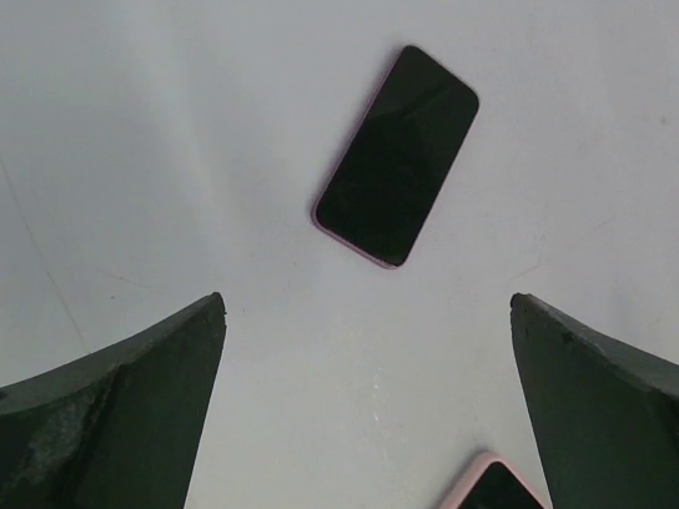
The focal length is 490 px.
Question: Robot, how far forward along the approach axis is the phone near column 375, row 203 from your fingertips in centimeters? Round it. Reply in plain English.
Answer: The phone near column 375, row 203 is 14 cm ahead.

